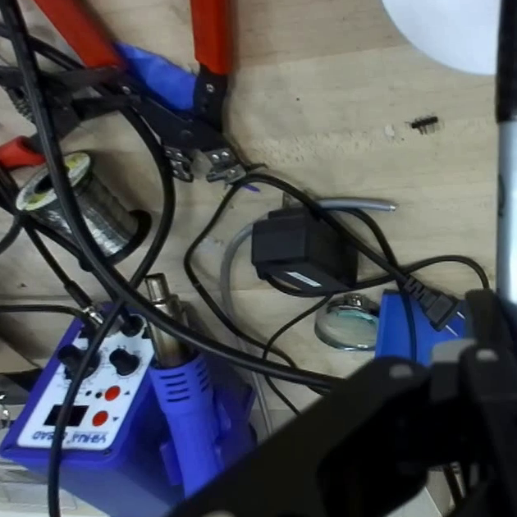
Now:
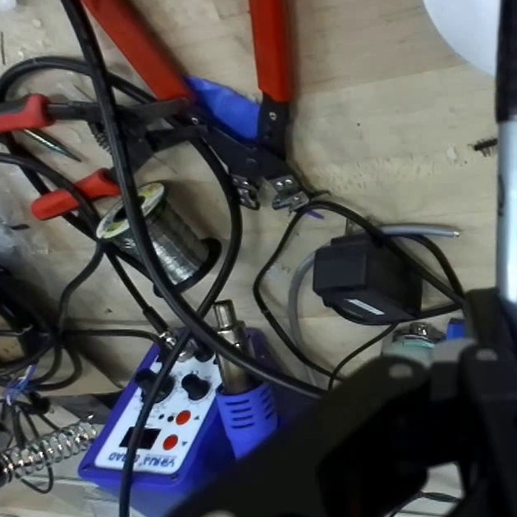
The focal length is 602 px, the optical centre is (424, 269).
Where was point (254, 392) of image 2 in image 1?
[190, 365]
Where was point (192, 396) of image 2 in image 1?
[121, 371]
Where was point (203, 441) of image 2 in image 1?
[136, 416]
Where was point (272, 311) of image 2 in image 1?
[204, 284]
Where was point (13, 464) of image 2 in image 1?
out of view
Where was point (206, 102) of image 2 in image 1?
[138, 71]
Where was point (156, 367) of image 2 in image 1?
[81, 343]
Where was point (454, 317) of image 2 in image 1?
[387, 288]
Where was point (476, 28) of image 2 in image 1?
[425, 18]
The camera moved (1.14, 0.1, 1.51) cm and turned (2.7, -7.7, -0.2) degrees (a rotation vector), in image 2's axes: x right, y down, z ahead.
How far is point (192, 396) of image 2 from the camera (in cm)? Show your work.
Same point in image 1: (121, 371)
Lens distortion: small
Without the rotation = (121, 371) rotated by (-2.7, 7.7, 0.2) degrees = (214, 393)
Shift in x = 214 - 192 = 22 px
Pixels from centre = 214 - 424 = -210 px
Depth = (focal length * move right - pixels from centre * move ahead) / shift = (602 * 1.14 - (-210) * 1.51) / 22 = (686.28 - (-317.1)) / 22 = 1003.38 / 22 = 45.6 cm
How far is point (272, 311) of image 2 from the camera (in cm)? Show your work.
Same point in image 1: (204, 284)
Lens distortion: small
Without the rotation = (204, 284) rotated by (-2.7, 7.7, 0.2) degrees = (291, 311)
Shift in x = 291 - 272 = 19 px
Pixels from centre = 291 - 424 = -133 px
Depth = (focal length * move right - pixels from centre * move ahead) / shift = (602 * 1.14 - (-133) * 1.51) / 19 = (686.28 - (-200.83)) / 19 = 887.11 / 19 = 46.7 cm
